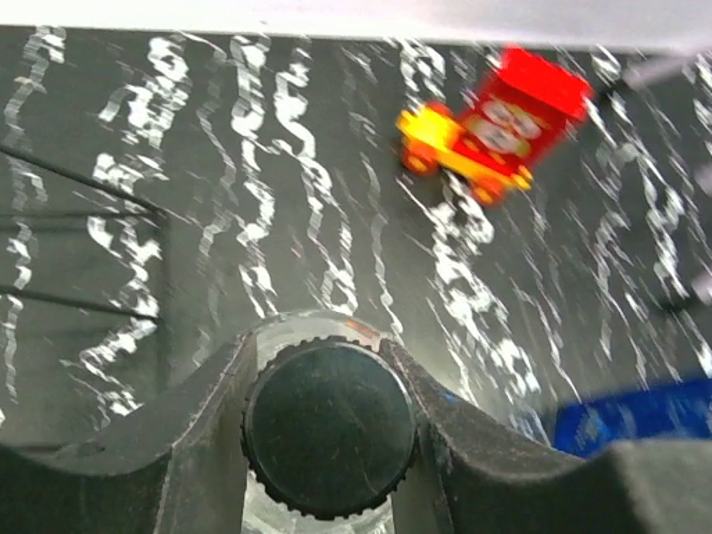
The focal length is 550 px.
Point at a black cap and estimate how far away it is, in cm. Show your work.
Position in the image: (328, 418)
Opposite edges: (290, 508), (368, 351)
Apparent size = √((368 − 290)² + (508 − 351)²) = 175 px
Real size ≈ 3.3 cm
Depth = focal length × real size / apparent size = 550 × 3.3 / 175 = 10.4 cm
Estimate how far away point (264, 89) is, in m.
0.480
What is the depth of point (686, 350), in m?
0.475
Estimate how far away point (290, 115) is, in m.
0.476
